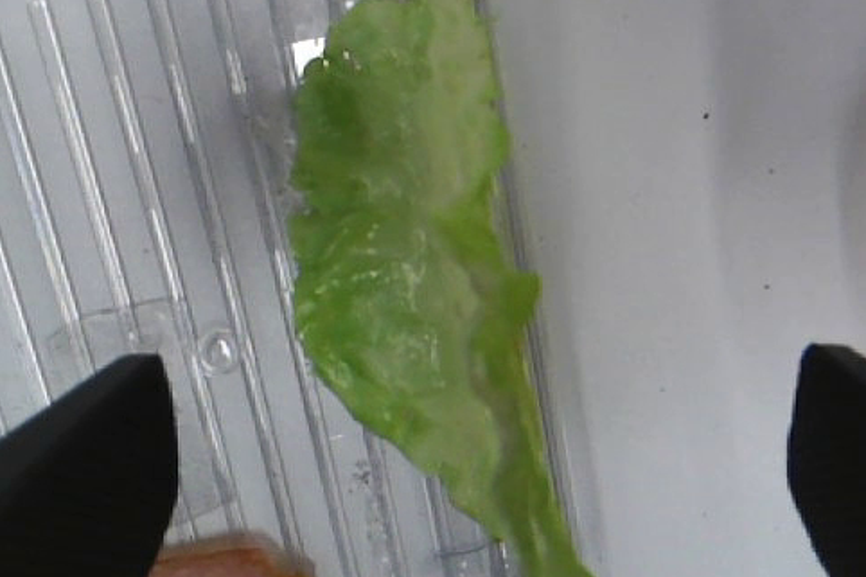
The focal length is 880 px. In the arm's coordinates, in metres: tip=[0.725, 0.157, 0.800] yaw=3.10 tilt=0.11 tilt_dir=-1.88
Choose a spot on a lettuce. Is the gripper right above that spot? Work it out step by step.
Lettuce: at (405, 275)
Where the gripper would land: (468, 278)
Gap right in the picture ≈ -0.012 m
Gap up in the picture ≈ -0.001 m
Picture right, in the arm's axes = (cos(yaw), sin(yaw)) = (cos(3.10), sin(3.10)) = (-0.999, 0.042)
Picture up, in the arm's axes = (-sin(yaw), cos(yaw)) = (-0.042, -0.999)
Move = gap right × picture right + gap up × picture up = -0.012 × (-0.999, 0.042) + (-0.001) × (-0.042, -0.999) = (0.012, 0.000) m
Target = tip + move = (0.725, 0.157) + (0.012, 0.000) = (0.737, 0.157) m
Distance to move = √(0.012² + 0.000²) = 0.012 m
Lined up (within 0.02 m)? 0.012 < 0.02, so yes
